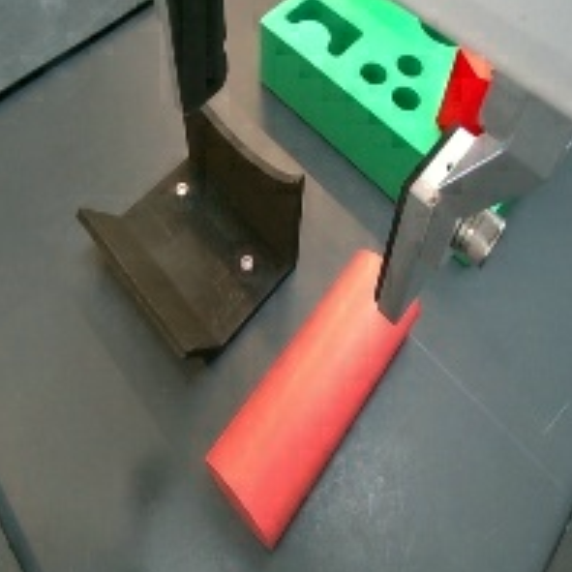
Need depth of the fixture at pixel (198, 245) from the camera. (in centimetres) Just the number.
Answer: 34.2
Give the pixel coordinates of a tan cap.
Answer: no tan cap in this image
